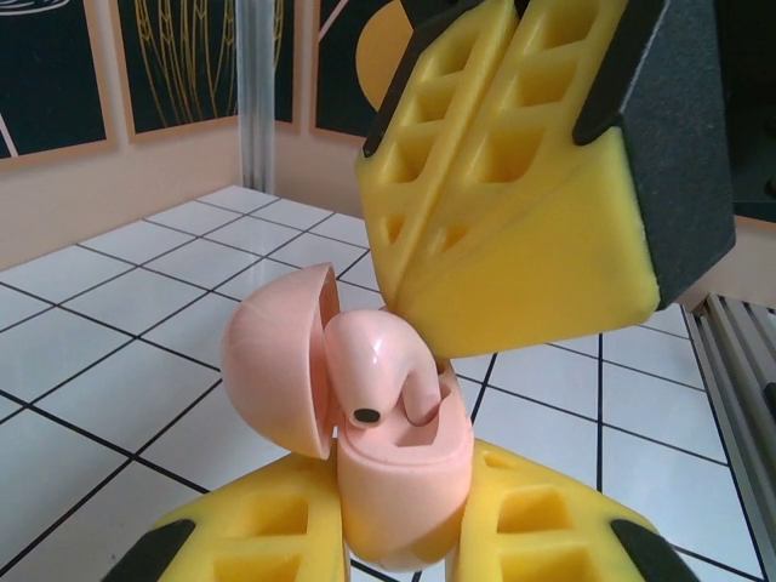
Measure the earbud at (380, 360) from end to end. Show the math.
Physical size: about 1.4 cm
Opposite edges: (372, 311), (389, 411)
Size in the image = sqrt((389 - 372)^2 + (411 - 311)^2) = 101 px
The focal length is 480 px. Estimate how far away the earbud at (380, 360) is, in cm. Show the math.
Depth = focal length * physical size / size in the image = 480 * 1.4 / 101 = 6.7 cm
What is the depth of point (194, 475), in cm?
31.3
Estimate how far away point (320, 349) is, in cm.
6.8
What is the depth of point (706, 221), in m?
0.08
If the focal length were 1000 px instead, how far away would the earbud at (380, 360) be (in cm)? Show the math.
Depth = focal length * physical size / size in the image = 1000 * 1.4 / 101 = 13.9 cm
